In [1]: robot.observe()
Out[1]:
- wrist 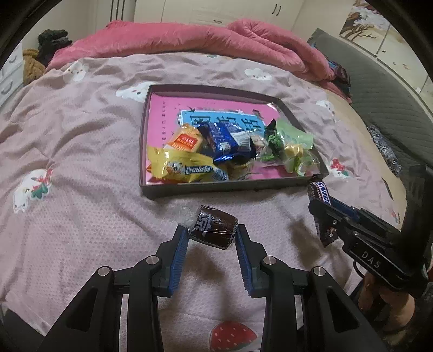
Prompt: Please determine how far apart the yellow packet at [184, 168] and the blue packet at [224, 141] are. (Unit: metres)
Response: 0.061

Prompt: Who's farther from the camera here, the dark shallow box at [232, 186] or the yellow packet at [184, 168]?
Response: dark shallow box

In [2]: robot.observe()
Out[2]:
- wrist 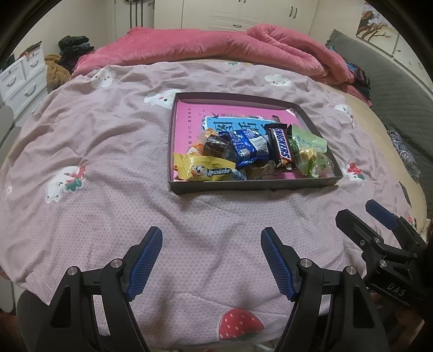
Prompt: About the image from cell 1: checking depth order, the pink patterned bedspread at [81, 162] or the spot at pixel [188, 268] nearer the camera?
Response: spot at pixel [188, 268]

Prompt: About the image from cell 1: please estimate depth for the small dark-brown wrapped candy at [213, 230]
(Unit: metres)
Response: 0.108

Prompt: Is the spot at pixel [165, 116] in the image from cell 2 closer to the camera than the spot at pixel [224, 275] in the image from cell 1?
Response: No.

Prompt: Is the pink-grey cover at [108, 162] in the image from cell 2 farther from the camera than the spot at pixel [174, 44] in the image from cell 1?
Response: No.

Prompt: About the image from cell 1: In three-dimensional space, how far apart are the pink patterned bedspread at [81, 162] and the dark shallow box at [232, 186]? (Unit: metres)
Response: 0.212

